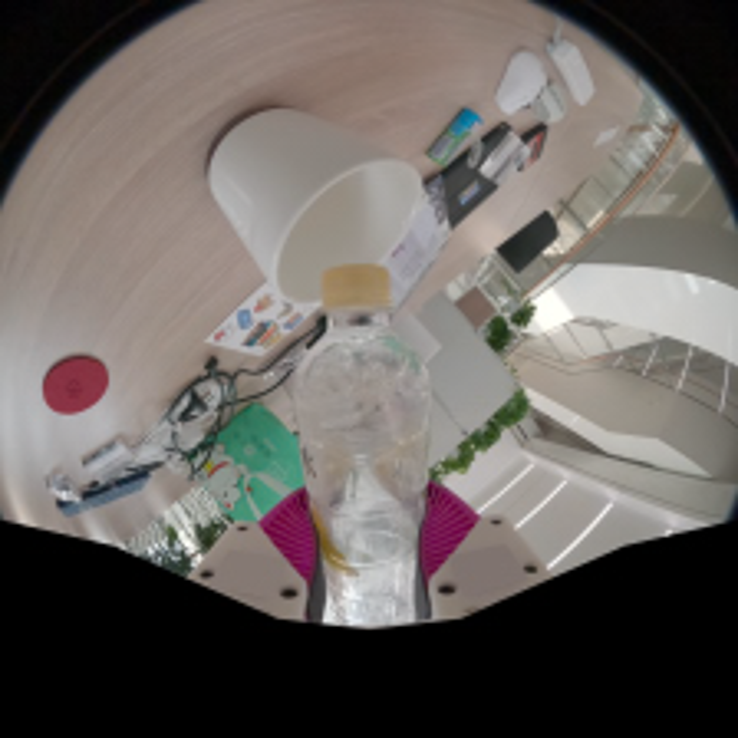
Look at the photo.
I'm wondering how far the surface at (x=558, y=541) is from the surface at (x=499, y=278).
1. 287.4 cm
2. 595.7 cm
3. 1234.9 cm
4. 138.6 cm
2
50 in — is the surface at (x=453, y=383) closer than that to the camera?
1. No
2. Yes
1
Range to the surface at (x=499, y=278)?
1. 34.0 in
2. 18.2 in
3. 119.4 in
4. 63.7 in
3
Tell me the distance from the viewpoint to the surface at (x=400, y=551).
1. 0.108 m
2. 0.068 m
1
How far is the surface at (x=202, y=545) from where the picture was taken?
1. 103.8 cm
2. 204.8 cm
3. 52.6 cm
2
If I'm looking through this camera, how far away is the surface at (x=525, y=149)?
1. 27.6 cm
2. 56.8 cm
1
